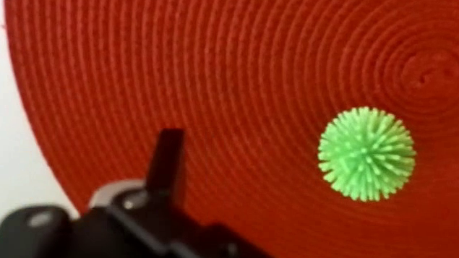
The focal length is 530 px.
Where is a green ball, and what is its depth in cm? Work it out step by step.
Location: (364, 144)
Edge pixels: (318, 154), (414, 154)
Span in pixels = 414 - 318 = 96 px
Real span ≈ 3.8 cm
Distance = focal length * real span / span in pixels = 530 * 3.8 / 96 = 21.0 cm
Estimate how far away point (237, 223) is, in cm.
27.0
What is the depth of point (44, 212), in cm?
10.8
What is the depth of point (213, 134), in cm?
25.1
